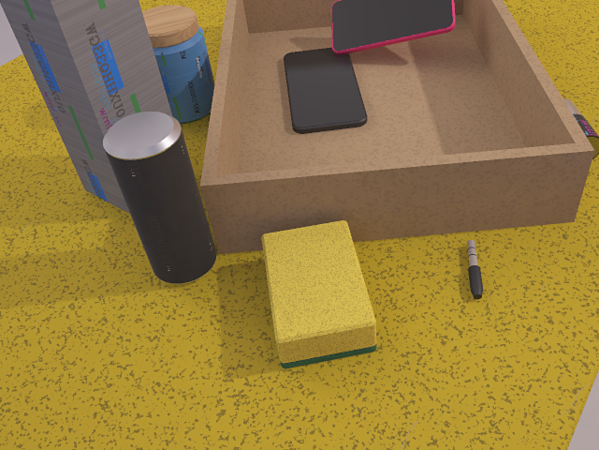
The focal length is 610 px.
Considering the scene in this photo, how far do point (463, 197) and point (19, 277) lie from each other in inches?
14.64

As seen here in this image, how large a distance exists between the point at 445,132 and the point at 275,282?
0.265m

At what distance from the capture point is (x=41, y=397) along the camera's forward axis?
43.8cm

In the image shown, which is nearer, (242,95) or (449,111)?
(449,111)

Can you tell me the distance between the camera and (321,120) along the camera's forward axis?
24.73 inches

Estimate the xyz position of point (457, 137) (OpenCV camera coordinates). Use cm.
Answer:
(15.6, -8.7, 59.9)

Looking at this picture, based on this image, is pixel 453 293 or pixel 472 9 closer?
pixel 453 293

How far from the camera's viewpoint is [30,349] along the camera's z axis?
0.470m

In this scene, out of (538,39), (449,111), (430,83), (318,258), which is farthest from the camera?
(538,39)

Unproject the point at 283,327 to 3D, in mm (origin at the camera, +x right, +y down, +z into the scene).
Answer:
(-11, 69, 416)

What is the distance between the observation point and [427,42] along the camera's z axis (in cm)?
74.1

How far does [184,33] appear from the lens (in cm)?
60.4

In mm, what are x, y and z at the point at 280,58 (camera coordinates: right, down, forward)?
(-23, -201, 745)

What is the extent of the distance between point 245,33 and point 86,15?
337 mm

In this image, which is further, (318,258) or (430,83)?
(430,83)

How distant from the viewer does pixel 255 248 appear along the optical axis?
1.697 feet

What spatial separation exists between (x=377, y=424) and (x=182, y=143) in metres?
0.229

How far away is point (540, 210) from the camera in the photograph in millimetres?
494

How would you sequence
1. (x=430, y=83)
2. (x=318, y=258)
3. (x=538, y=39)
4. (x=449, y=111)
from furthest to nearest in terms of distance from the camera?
(x=538, y=39), (x=430, y=83), (x=449, y=111), (x=318, y=258)

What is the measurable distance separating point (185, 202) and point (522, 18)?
1.793ft

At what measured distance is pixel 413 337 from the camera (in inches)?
17.31

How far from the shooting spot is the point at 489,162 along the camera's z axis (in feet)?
1.506

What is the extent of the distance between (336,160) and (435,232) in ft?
0.434
